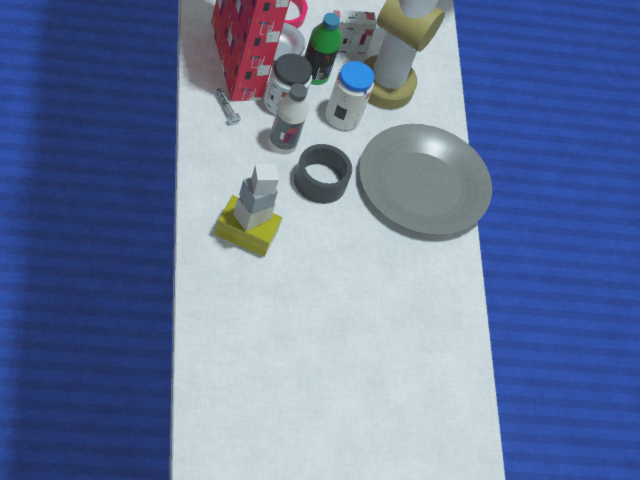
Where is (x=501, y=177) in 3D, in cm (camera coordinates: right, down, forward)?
(46.1, -15.9, 413.9)

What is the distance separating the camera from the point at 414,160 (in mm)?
2933

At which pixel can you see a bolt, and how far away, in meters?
[228, 108], 2.896 meters

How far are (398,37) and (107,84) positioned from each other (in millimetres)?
1358

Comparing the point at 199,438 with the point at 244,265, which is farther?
the point at 244,265

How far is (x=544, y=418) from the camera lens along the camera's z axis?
3.757m

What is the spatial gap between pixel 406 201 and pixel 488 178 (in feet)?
0.530

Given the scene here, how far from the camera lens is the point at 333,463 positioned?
255.7 centimetres

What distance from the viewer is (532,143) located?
13.863 feet

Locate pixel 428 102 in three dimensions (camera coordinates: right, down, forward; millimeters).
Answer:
(201, -255, 3024)

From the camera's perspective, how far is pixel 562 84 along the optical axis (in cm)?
436.7

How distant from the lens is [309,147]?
9.328ft

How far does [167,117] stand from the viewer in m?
4.025

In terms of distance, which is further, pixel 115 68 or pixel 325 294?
pixel 115 68

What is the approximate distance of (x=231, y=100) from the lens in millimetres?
2924

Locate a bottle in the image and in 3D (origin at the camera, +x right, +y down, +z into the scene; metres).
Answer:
[289,121], at (-0.053, -0.204, 2.808)

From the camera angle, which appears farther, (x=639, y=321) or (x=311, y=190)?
(x=639, y=321)

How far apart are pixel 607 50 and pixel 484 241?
79.8 centimetres

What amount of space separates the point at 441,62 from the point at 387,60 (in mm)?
197
